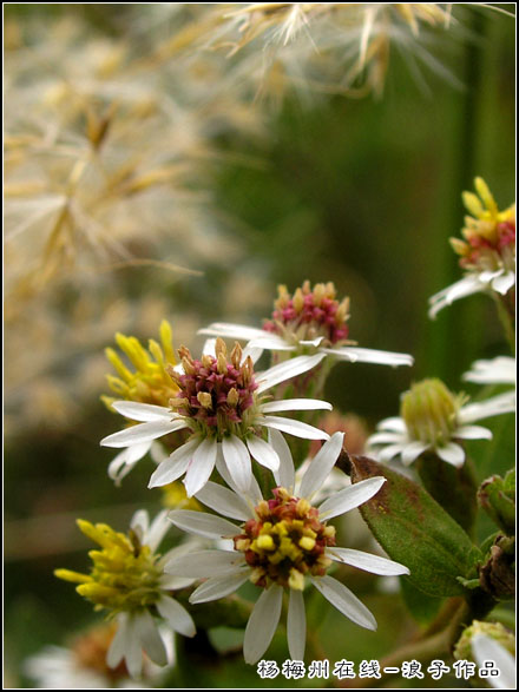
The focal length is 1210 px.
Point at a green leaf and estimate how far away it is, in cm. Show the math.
Location: (416, 531)
Opposite edges: (353, 456), (465, 592)
Span in pixels = √((465 − 353)² + (592 − 456)²) = 176 px
Physical span ≈ 1.2 cm
Distance from the camera = focal length × physical span ÷ span in pixels = 1210 × 1.2 ÷ 176 = 8.2 cm
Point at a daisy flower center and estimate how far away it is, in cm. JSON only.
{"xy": [117, 572], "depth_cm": 9.3}
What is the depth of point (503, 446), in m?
0.105
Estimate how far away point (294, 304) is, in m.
0.096
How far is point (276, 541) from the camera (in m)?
0.082
